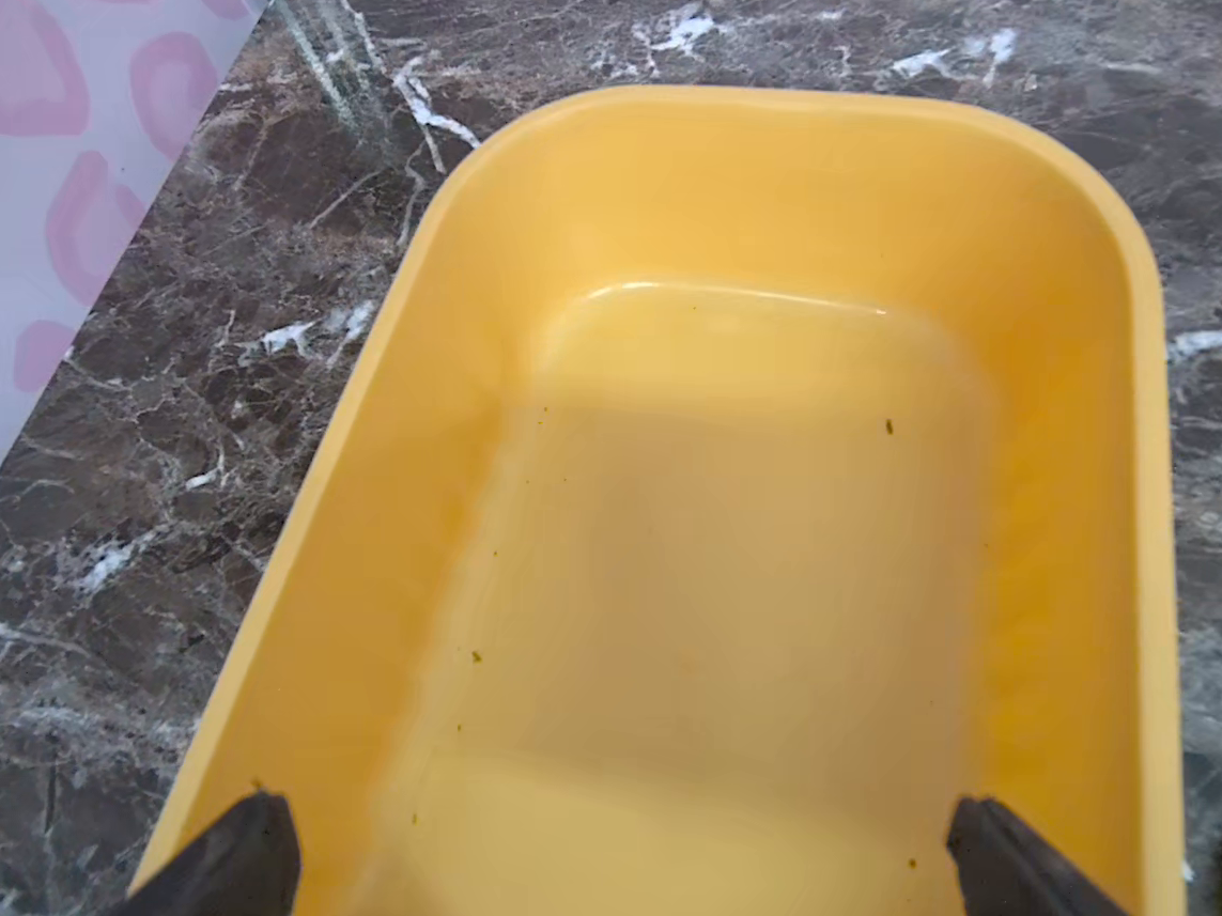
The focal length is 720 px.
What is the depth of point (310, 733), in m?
0.158
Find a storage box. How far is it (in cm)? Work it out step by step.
Pixel: (1142, 456)
Edge pixels: (263, 580), (1174, 580)
Apparent size = 1174 - 263 = 911 px
Real size ≈ 16.7 cm
Distance = focal length · real size / apparent size = 720 · 16.7 / 911 = 13.2 cm
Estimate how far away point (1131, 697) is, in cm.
11.6
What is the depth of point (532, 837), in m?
0.179
